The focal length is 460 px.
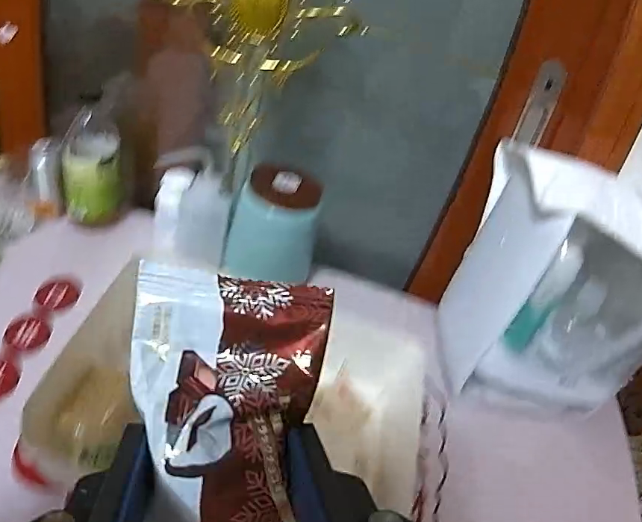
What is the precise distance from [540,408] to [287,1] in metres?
0.576

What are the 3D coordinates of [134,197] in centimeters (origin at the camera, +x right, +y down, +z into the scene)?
(-28.4, -10.4, 66.4)

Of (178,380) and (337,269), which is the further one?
(337,269)

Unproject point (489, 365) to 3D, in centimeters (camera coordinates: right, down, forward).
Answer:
(18.6, 10.5, 46.3)

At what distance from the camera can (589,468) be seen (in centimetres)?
50.8

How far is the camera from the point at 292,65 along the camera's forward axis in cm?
52.2

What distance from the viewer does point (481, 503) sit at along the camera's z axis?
430 millimetres

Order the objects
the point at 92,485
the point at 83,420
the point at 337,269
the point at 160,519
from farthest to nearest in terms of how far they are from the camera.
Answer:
the point at 337,269, the point at 83,420, the point at 160,519, the point at 92,485

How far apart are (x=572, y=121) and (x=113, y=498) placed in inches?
23.16

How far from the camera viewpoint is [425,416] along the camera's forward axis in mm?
499

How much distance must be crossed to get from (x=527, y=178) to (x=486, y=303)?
0.138m

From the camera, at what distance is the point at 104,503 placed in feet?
0.230

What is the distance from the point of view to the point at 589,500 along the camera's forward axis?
0.468 metres

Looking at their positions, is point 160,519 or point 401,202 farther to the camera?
point 401,202

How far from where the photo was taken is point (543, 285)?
1.469 ft

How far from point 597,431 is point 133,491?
701mm

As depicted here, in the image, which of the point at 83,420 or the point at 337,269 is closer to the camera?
the point at 83,420

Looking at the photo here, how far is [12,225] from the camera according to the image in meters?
0.526

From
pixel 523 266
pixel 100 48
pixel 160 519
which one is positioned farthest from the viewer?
pixel 100 48

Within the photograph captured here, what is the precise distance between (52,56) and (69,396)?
48.7cm

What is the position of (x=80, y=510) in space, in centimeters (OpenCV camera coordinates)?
(-4.3, 4.7, 6.8)

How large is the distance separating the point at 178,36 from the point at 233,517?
1.837 ft

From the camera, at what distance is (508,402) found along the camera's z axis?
51.1 centimetres
